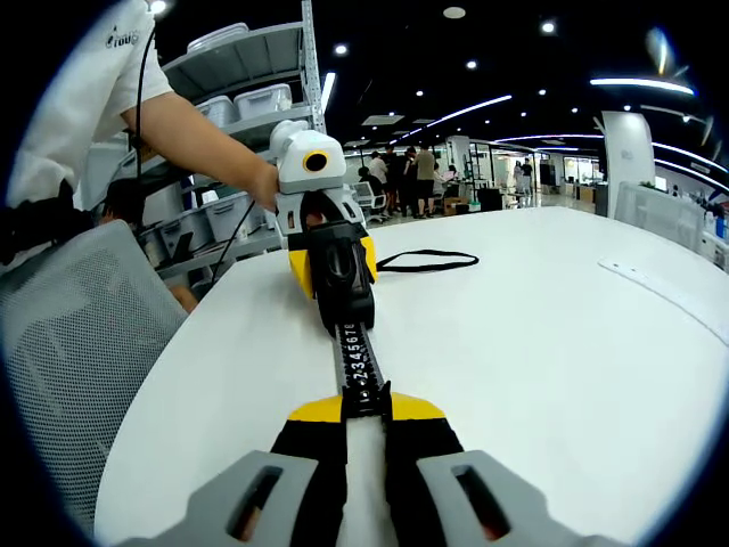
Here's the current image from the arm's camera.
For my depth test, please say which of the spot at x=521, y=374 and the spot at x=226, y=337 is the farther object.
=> The spot at x=226, y=337
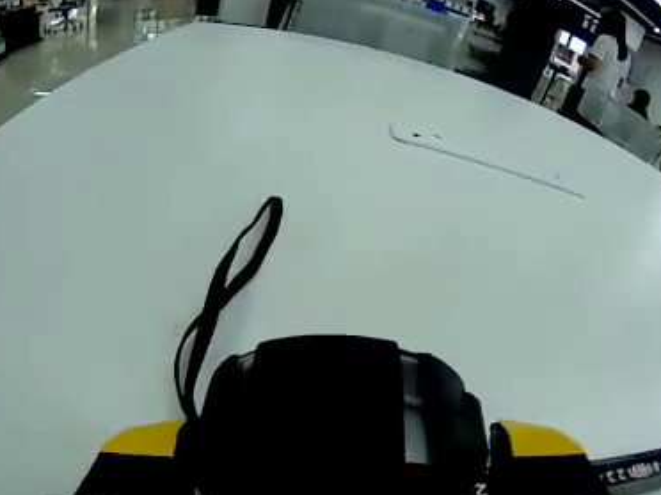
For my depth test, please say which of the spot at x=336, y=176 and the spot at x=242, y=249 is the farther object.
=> The spot at x=336, y=176
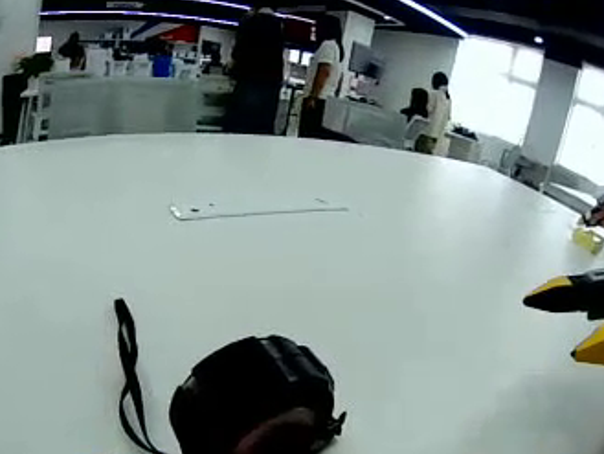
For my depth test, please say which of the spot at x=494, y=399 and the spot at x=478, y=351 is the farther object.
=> The spot at x=478, y=351
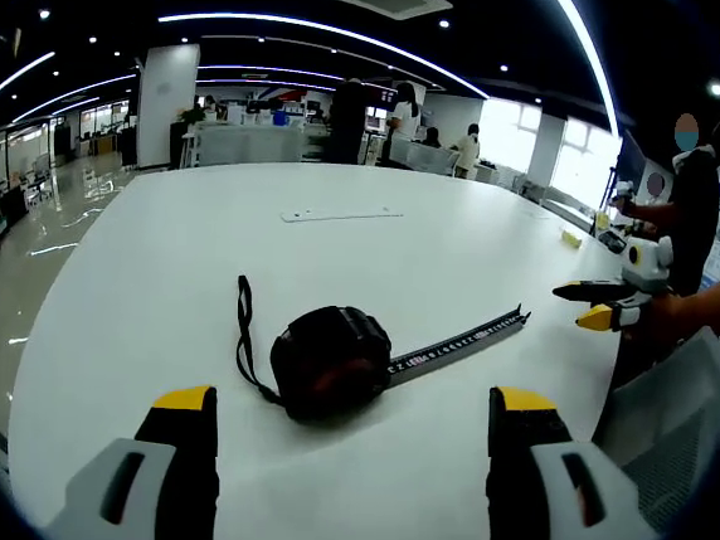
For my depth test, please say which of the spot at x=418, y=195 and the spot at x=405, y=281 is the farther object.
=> The spot at x=418, y=195
